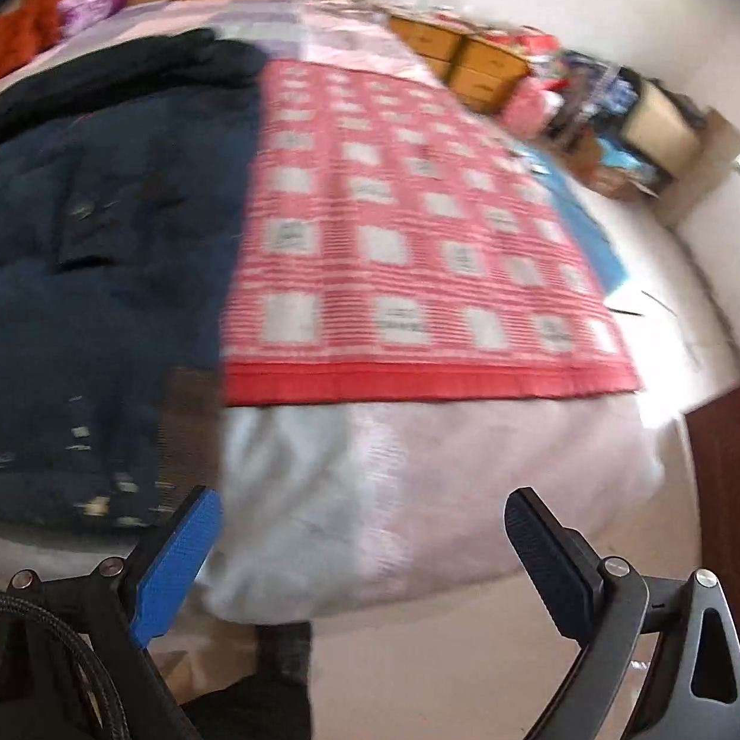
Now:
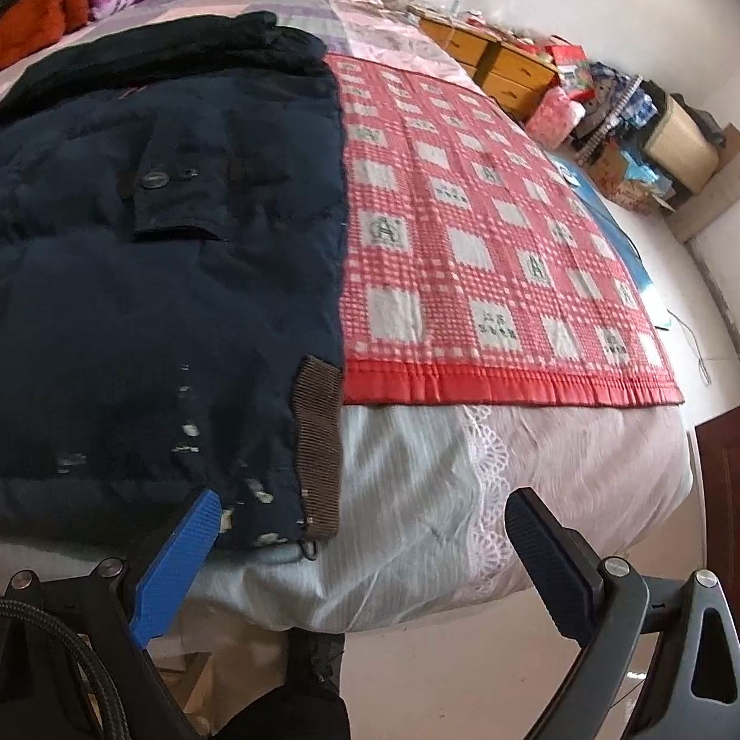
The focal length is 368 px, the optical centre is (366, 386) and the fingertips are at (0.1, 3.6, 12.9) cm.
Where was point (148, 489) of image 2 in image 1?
[52, 481]
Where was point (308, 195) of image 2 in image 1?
[201, 213]
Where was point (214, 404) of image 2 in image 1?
[99, 410]
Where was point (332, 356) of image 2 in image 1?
[203, 363]
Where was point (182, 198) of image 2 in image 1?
[97, 227]
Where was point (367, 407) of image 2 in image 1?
[254, 408]
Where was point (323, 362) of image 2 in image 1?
[190, 370]
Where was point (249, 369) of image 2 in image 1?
[130, 378]
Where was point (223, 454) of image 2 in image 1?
[103, 451]
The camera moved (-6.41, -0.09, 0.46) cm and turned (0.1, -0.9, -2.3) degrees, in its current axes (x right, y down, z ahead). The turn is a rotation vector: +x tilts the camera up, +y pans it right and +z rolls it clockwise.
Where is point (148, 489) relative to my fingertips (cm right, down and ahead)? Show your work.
In image 1: (52, 481)
Lens distortion: too large to triangulate
Estimated depth ≈ 13.5 cm
Right of the camera ≈ -9.5 cm
Down from the camera ≈ 4.4 cm
From the fingertips = (right, down, depth) - fingertips = (-9.5, 4.4, 13.5) - (0.1, 3.6, 12.9) = (-9.6, 0.8, 0.6) cm
Is that point where the fingertips would close? no
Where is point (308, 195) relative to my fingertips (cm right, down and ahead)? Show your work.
In image 1: (201, 213)
Lens distortion: too large to triangulate
Estimated depth ≈ 20.9 cm
Right of the camera ≈ -3.7 cm
Down from the camera ≈ -12.2 cm
From the fingertips = (right, down, depth) - fingertips = (-3.7, -12.2, 20.9) - (0.1, 3.6, 12.9) = (-3.8, -15.8, 8.0) cm
Is that point where the fingertips would close? no
